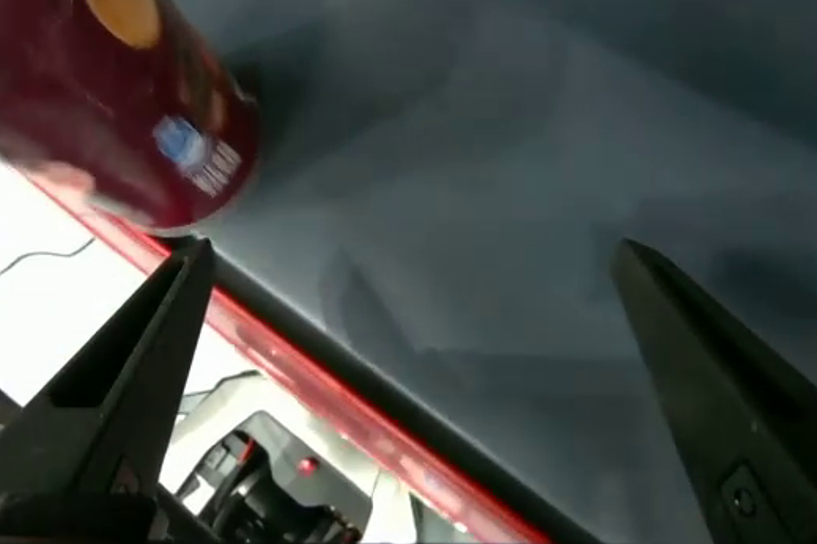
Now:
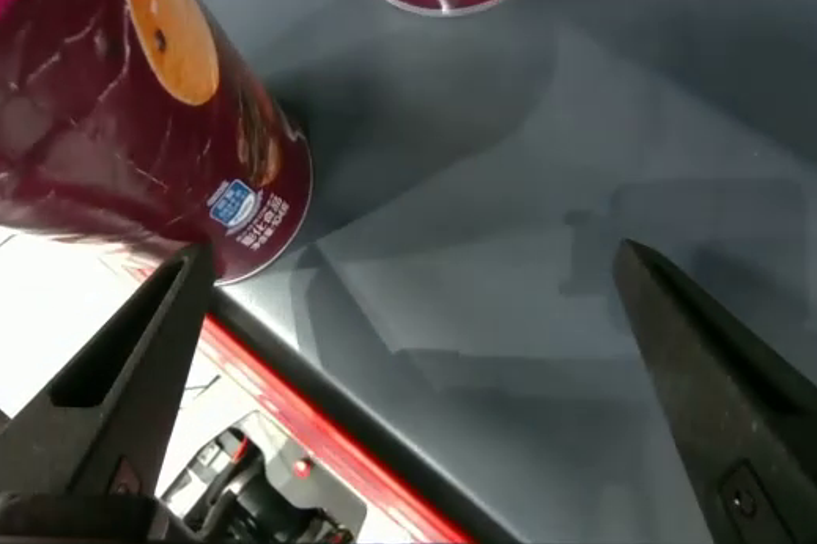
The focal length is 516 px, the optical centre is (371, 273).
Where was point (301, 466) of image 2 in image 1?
[306, 464]
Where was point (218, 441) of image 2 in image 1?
[223, 443]
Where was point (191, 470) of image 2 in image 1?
[198, 474]
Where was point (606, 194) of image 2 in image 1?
[513, 124]
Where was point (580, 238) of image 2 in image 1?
[491, 163]
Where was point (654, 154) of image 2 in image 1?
[553, 88]
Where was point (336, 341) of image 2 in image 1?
[282, 267]
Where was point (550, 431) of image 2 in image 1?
[469, 331]
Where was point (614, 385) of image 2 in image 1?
[525, 288]
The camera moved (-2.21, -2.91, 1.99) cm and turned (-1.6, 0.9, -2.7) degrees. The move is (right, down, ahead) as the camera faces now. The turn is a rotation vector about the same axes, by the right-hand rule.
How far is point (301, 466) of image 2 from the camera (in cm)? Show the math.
Same point in image 1: (306, 464)
Lens distortion: small
Corrected for the turn = (306, 464) rotated by (1.6, -0.9, 2.7) degrees = (290, 445)
Parallax in y = 445 - 466 = -21 px
Pixels from centre = 445 - 273 = 172 px
Depth = (focal length · move down - pixels from centre · move ahead) / parallax = (516 · (-2.91) - 172 · 1.99) / (-21) = (-1501.56 - 342.28) / (-21) = -1843.84 / (-21) = 87.8 cm
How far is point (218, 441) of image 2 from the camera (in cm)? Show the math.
Same point in image 1: (223, 443)
Lens distortion: small
Corrected for the turn = (223, 443) rotated by (1.6, -0.9, 2.7) degrees = (208, 421)
Parallax in y = 421 - 441 = -20 px
Pixels from centre = 421 - 273 = 148 px
Depth = (focal length · move down - pixels from centre · move ahead) / parallax = (516 · (-2.91) - 148 · 1.99) / (-20) = (-1501.56 - 294.52) / (-20) = -1796.08 / (-20) = 89.8 cm
